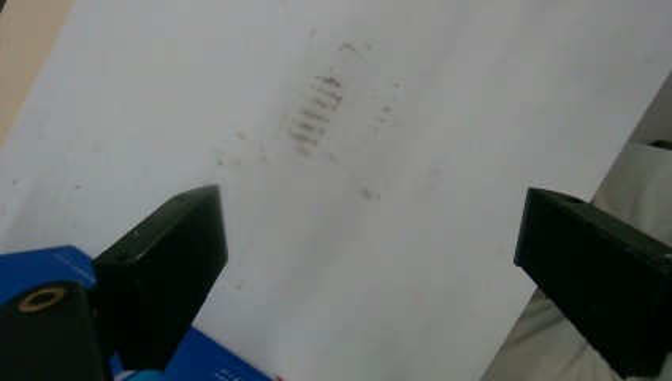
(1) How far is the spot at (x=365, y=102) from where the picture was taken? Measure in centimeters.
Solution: 29.8 centimeters
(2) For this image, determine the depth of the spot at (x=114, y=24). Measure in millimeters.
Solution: 326 millimeters
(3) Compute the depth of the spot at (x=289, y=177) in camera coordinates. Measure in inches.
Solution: 12.0 inches
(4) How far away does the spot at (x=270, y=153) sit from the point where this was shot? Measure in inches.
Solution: 12.1 inches
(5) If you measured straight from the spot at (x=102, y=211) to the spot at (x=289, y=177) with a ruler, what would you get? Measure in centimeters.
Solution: 18.7 centimeters
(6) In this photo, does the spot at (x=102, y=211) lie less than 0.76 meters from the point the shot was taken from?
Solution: yes
